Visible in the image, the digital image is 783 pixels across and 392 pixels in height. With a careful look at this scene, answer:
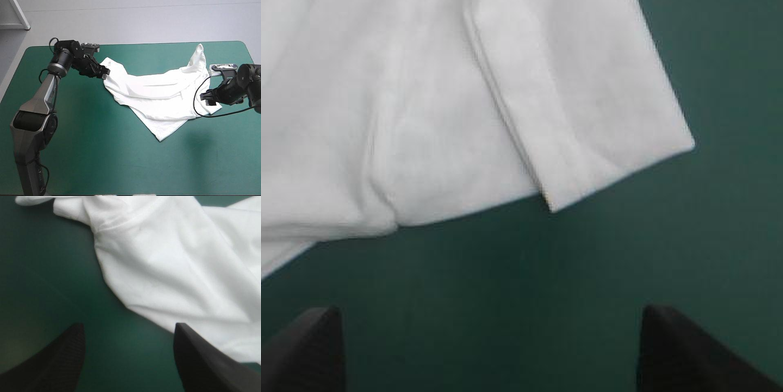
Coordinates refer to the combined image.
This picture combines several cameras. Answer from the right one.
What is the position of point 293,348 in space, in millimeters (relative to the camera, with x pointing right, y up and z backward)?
(-38, -26, -97)

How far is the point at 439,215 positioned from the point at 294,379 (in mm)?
163

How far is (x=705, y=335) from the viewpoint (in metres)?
0.106

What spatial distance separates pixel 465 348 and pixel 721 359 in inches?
6.95

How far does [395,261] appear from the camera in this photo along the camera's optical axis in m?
0.256

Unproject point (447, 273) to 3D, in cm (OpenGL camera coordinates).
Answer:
(-3.3, -3.4, -25.7)

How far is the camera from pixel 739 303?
10.20 inches

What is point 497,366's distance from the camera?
260mm

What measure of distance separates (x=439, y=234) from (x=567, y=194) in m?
0.058

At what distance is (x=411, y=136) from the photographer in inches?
9.92

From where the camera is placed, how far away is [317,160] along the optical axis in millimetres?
252

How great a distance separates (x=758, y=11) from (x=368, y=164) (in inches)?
6.84

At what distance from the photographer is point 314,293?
0.257 m

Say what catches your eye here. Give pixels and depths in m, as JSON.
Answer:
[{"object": "T-shirt", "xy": [577, 102], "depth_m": 0.249}]

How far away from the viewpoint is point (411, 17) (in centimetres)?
24.0
